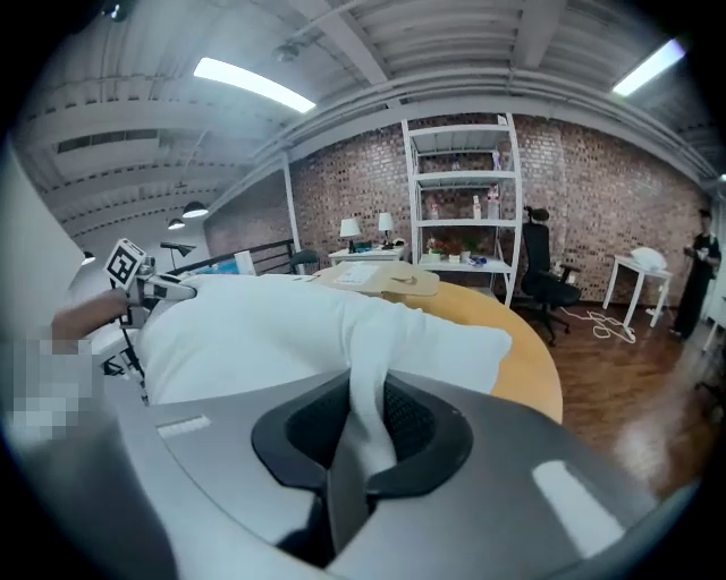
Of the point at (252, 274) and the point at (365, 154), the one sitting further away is the point at (365, 154).
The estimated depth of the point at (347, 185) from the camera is 231cm.
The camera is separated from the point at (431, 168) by 176cm.
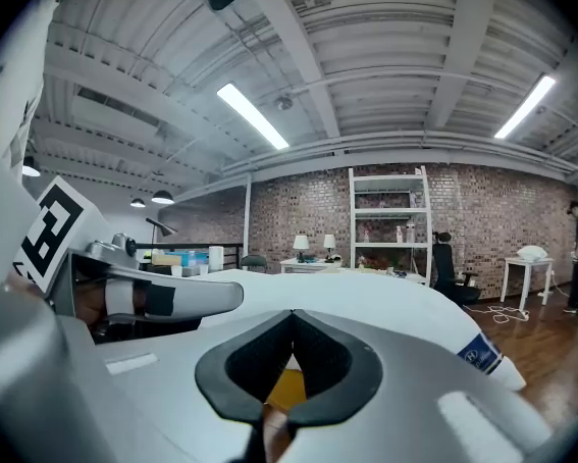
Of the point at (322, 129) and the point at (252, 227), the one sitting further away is the point at (252, 227).
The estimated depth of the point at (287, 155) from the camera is 264cm.
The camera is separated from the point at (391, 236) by 214cm.
